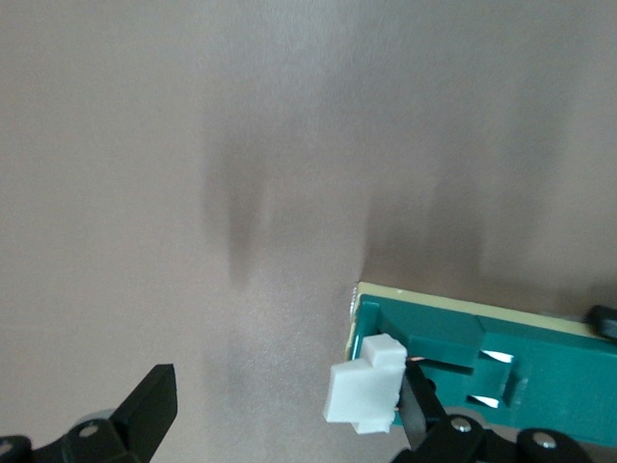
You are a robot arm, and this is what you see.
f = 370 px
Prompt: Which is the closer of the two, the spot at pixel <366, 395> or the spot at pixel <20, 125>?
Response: The spot at pixel <366, 395>

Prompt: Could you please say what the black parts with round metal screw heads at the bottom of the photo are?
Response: The robot gripper's fingers

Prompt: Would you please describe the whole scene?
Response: Two black gripper fingers reach in from the bottom of the view over a plain, greyish-beige surface with soft shadows. Near the right finger there is a white blocky piece beside a teal object with a pale yellow edge, which runs off the right side of the photo.

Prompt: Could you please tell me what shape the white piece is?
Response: It is a chunky, blocky shape with a narrower raised part stepping up from a wider body.

